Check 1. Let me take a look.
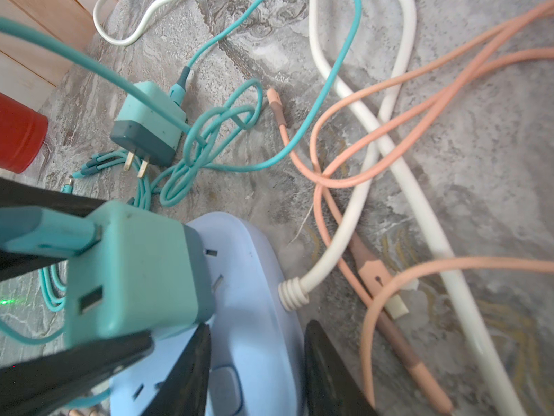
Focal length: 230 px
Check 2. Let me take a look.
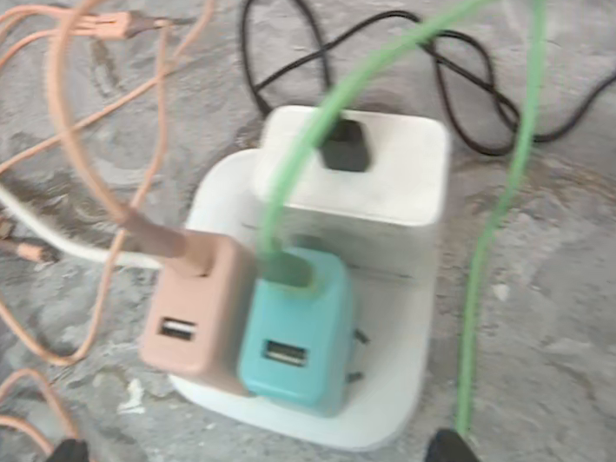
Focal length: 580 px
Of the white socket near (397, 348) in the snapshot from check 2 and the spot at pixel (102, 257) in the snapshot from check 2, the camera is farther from the spot at pixel (102, 257) in the snapshot from check 2.
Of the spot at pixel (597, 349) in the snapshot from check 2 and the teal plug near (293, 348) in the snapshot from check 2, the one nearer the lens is the teal plug near (293, 348) in the snapshot from check 2.
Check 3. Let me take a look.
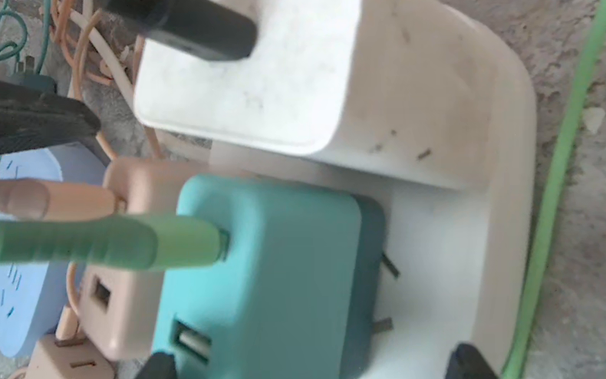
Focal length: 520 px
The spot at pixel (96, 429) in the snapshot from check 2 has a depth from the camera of 25 centimetres.
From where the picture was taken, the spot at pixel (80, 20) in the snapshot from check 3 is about 31 centimetres away.
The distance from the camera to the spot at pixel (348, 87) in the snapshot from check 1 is 13 centimetres.
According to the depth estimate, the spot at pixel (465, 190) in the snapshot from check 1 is 11 centimetres from the camera.
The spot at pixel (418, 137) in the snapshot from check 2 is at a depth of 17 centimetres.
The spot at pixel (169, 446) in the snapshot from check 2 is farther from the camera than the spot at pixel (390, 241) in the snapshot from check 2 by 7 centimetres.
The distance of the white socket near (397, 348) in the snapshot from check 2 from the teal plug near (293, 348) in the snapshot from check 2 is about 5 centimetres.
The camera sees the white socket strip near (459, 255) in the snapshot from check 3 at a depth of 12 centimetres.
